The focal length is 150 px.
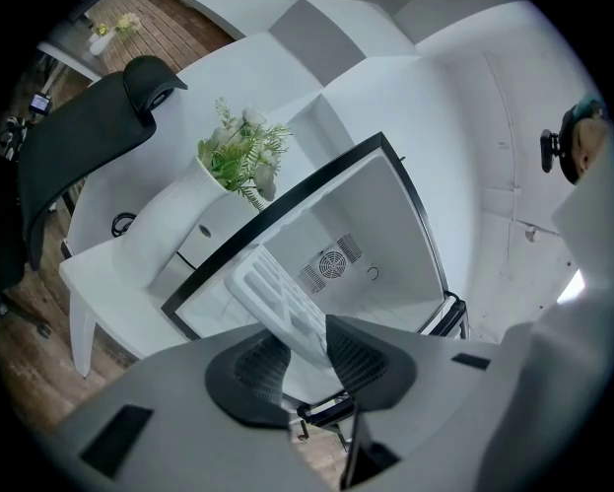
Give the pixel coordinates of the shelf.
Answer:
(284, 303)

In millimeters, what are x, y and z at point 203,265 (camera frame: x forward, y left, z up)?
(169, 134, -26)

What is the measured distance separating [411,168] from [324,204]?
54.3 centimetres

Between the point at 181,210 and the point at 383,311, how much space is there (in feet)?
1.617

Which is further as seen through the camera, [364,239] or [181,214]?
[364,239]

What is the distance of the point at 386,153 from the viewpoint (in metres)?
0.193

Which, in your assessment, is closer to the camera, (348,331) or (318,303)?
(348,331)

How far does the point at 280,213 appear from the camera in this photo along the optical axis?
17.9 centimetres

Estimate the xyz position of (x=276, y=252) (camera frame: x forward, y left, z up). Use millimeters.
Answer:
(397, 83, -19)

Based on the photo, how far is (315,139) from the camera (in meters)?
0.606

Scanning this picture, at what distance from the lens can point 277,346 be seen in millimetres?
89

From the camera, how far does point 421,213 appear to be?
0.217 metres

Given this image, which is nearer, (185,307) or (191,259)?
(185,307)

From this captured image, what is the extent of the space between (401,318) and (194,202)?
479 mm

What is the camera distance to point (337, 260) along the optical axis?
0.424m

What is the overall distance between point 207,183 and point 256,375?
203 millimetres

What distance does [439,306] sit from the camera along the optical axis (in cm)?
27.1

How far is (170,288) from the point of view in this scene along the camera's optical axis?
0.740ft
